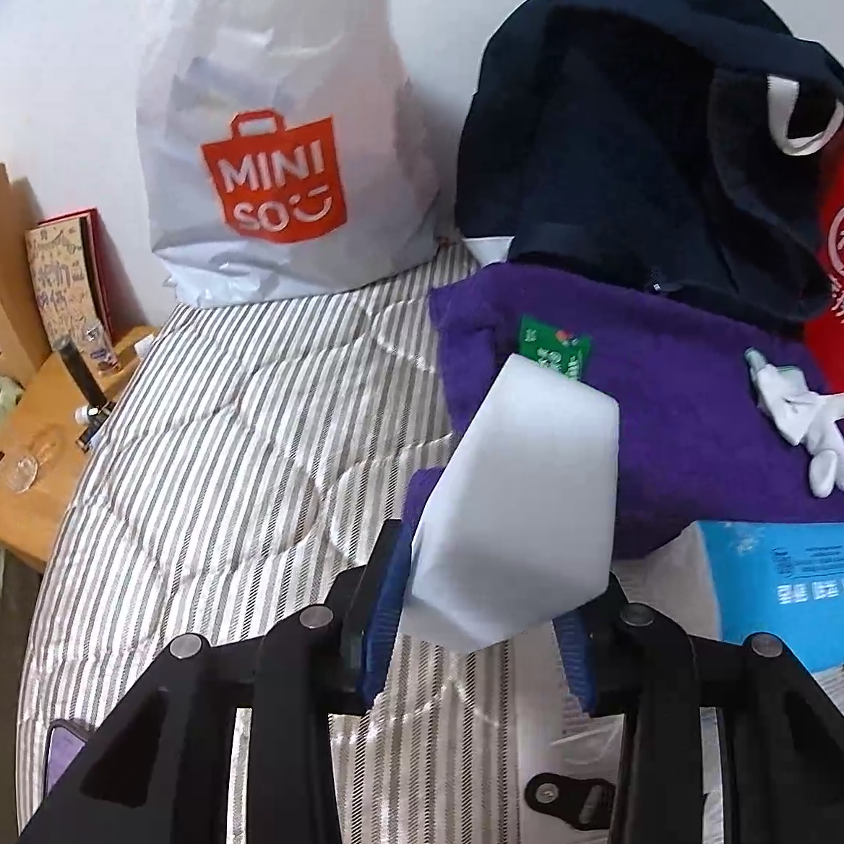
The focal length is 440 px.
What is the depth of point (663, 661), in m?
0.061
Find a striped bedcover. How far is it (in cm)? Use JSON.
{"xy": [250, 466], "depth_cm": 23.6}
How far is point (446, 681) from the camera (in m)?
0.181
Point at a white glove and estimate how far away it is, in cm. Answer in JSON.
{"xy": [804, 417], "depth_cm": 28.7}
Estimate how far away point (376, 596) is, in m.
0.082
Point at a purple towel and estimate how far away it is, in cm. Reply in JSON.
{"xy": [699, 453], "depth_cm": 28.5}
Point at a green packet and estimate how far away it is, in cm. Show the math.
Location: (551, 349)
Opposite edges: (519, 336), (586, 360)
Span in pixels = √((586 − 519)² + (360 − 336)²) = 71 px
Actual span ≈ 5.3 cm
Distance from the camera = focal length × actual span ÷ span in pixels = 440 × 5.3 ÷ 71 = 32.8 cm
